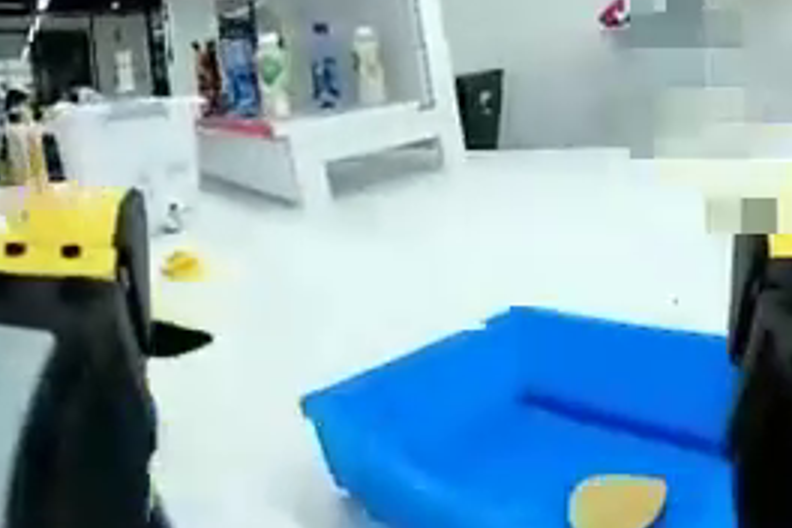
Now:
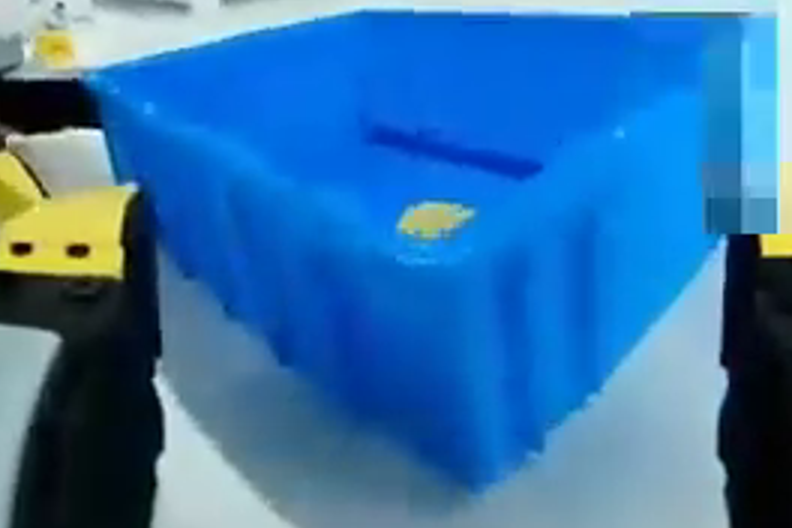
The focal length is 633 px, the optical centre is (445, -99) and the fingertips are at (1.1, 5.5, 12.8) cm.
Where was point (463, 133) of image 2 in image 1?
[617, 404]
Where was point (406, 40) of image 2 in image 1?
[556, 335]
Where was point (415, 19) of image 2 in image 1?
[562, 319]
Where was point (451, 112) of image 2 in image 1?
[604, 387]
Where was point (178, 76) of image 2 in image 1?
[368, 404]
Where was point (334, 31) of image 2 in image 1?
[489, 335]
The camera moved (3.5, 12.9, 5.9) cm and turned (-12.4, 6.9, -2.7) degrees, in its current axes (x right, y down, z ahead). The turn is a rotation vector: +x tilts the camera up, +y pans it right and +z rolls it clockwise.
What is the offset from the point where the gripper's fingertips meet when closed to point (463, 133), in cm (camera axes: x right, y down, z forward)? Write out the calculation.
Match in image 1: (617, 404)
Lens distortion: too large to triangulate
Depth ≈ 29.6 cm
Right of the camera ≈ 0.9 cm
Down from the camera ≈ 11.4 cm
Offset = (right, down, depth) - fingertips = (0.9, 11.4, 29.6) - (1.1, 5.5, 12.8) = (-0.2, 5.9, 16.8) cm
Between the fingers? no
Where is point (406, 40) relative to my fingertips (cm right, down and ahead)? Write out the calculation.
Match in image 1: (556, 335)
Lens distortion: too large to triangulate
Depth ≈ 32.3 cm
Right of the camera = (x - centre x) × depth / focal length = (406 - 445) × 32.3 / 633 = -2.0 cm
Down from the camera = (y - centre y) × depth / focal length = (40 - (-99)) × 32.3 / 633 = 7.1 cm
Offset = (right, down, depth) - fingertips = (-2.0, 7.1, 32.3) - (1.1, 5.5, 12.8) = (-3.1, 1.6, 19.5) cm
Between the fingers? no
